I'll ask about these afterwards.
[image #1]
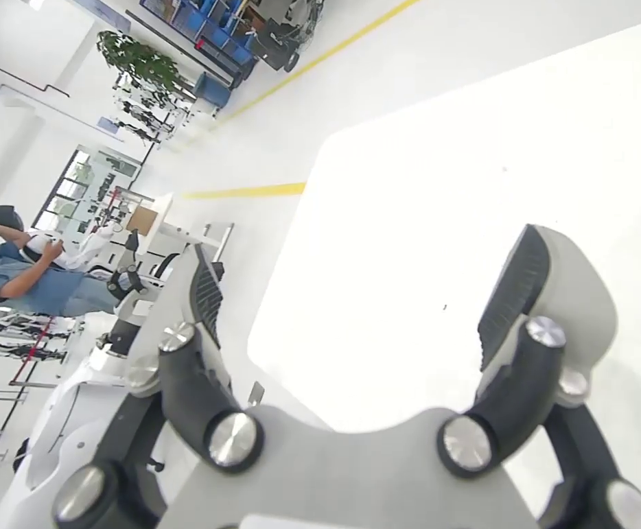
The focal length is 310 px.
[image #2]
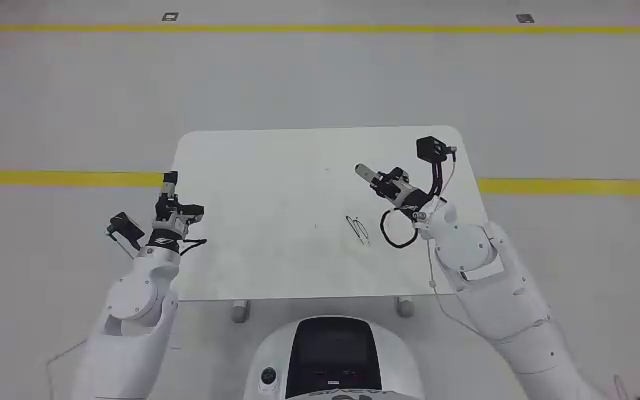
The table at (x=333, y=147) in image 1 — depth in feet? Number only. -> 2.5
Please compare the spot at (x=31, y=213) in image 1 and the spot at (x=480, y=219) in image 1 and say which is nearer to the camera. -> spot at (x=480, y=219) in image 1
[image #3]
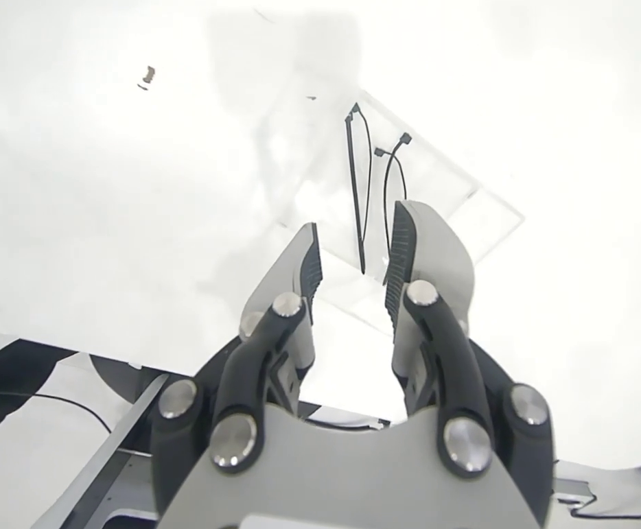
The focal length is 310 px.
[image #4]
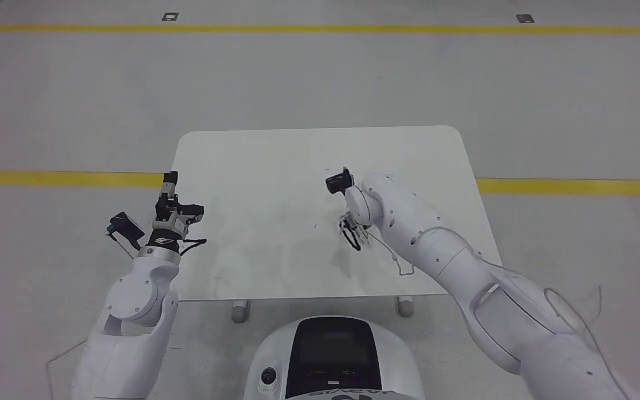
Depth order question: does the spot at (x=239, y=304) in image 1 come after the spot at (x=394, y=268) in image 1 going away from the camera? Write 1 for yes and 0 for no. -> 1
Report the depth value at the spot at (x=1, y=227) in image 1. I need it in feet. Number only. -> 7.9
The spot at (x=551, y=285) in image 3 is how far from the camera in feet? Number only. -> 0.6
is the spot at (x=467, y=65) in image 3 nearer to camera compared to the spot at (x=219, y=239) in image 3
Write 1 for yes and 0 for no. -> 1
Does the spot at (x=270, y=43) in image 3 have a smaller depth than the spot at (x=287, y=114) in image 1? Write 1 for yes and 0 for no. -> 1
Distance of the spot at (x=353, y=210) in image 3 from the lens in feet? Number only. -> 0.6
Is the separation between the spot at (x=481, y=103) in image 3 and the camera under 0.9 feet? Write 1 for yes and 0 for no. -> 1
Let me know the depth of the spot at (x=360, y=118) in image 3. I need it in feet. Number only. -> 0.5
